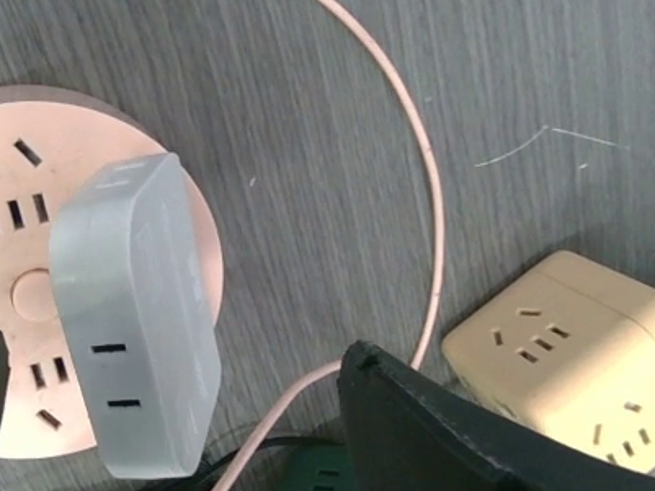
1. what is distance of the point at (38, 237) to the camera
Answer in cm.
About 16.7 cm from the camera.
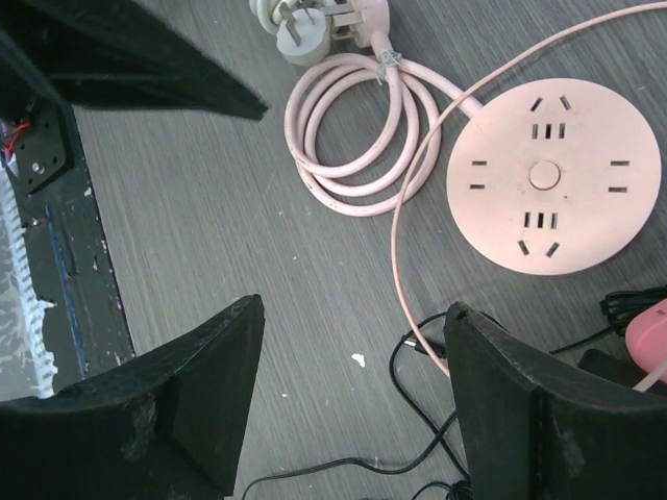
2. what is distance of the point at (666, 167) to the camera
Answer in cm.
About 21.8 cm from the camera.
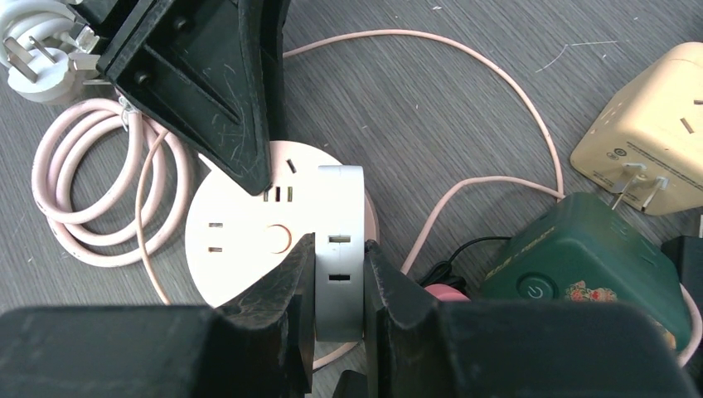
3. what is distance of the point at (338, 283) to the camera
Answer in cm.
About 11.9 cm from the camera.
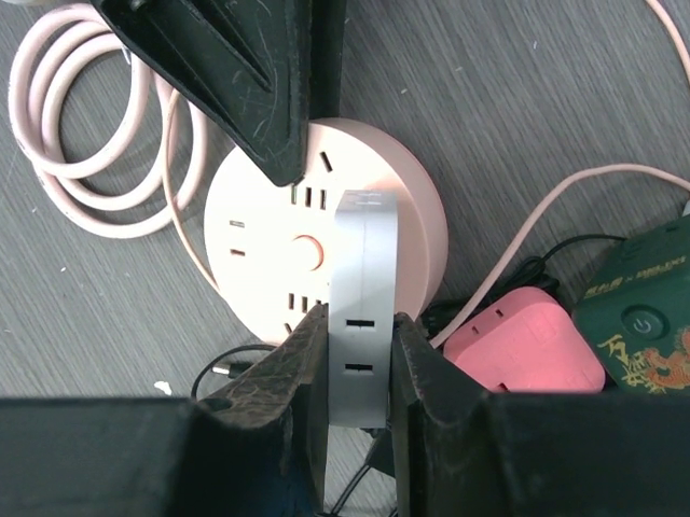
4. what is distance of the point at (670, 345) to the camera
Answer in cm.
About 15.7 cm from the camera.
